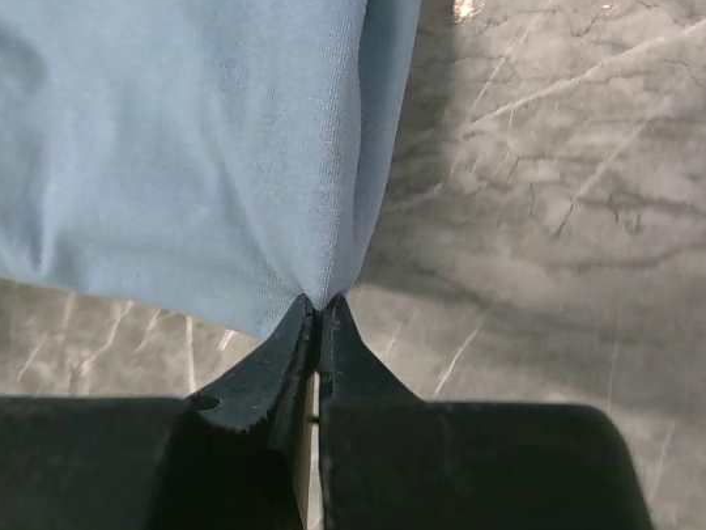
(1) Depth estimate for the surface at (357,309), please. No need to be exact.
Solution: I'd estimate 0.19 m.
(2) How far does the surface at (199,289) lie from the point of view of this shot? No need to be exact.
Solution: The depth is 0.18 m.
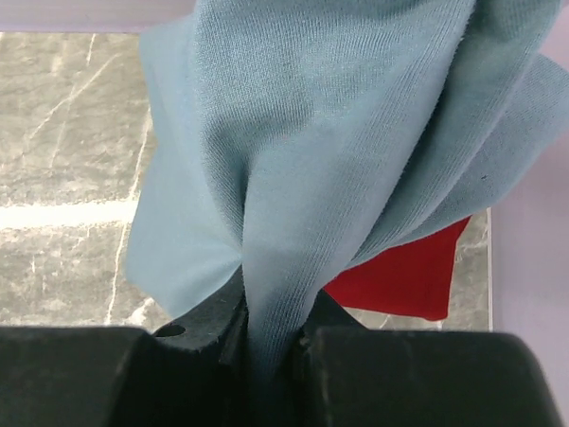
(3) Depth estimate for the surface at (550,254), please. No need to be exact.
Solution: I'd estimate 0.34 m.
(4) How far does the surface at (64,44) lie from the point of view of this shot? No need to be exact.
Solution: The depth is 0.35 m.
